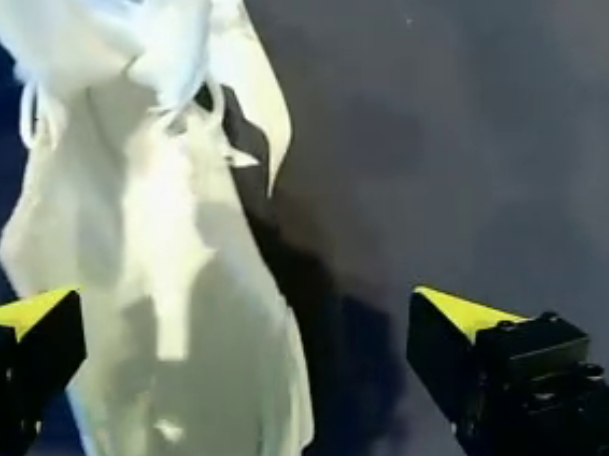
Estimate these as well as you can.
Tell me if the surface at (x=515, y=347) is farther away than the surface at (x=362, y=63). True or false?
false
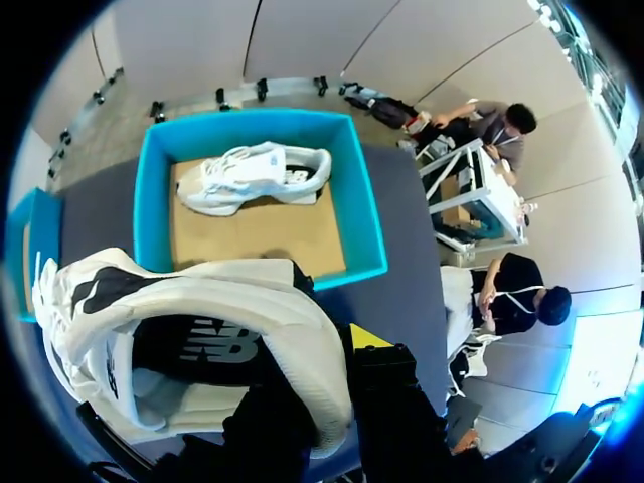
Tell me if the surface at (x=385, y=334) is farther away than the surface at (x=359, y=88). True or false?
false
